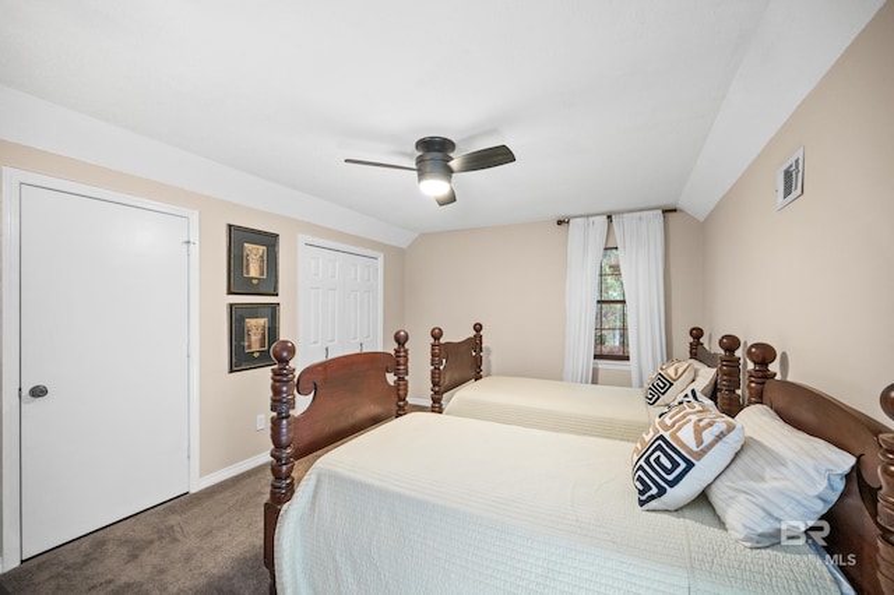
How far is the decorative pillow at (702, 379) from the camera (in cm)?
227.0
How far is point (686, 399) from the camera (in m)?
2.063
